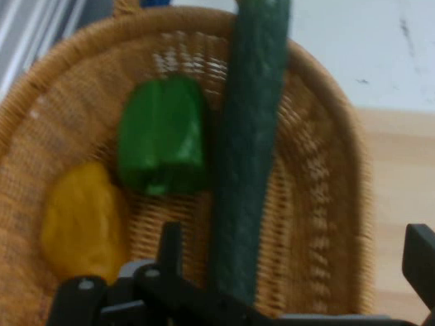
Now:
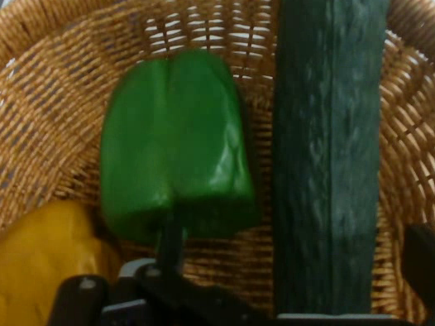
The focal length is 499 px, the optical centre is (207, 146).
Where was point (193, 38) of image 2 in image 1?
[184, 64]
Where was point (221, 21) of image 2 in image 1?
[201, 55]
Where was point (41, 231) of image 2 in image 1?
[80, 177]
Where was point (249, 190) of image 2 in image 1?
[201, 163]
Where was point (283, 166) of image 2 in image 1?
[219, 150]
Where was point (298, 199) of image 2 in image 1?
[225, 169]
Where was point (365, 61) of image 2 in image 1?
[268, 95]
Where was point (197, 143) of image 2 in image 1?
[174, 133]
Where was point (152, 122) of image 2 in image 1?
[149, 118]
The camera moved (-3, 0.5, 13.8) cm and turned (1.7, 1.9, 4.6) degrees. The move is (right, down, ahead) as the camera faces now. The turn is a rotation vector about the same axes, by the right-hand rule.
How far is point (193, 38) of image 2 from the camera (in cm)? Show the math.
Match in image 1: (184, 64)
Lens distortion: small
Corrected for the turn = (184, 64) rotated by (-1.7, -1.9, -4.6) degrees = (162, 82)
Disparity in y = 82 - 38 = 44 px
Pixels from centre = 82 - 146 = -64 px
Depth = (focal length × move down - pixels from centre × move ahead) / disparity = (499 × 0.5 - (-64) × 13.8) / 44 = (249.5 - (-883.2)) / 44 = 1132.7 / 44 = 25.7 cm
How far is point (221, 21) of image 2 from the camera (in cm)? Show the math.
Match in image 1: (201, 55)
Lens distortion: small
Corrected for the turn = (201, 55) rotated by (-1.7, -1.9, -4.6) degrees = (178, 72)
Disparity in y = 72 - 21 = 51 px
Pixels from centre = 72 - 146 = -74 px
Depth = (focal length × move down - pixels from centre × move ahead) / disparity = (499 × 0.5 - (-74) × 13.8) / 51 = (249.5 - (-1021.2)) / 51 = 1270.7 / 51 = 24.9 cm
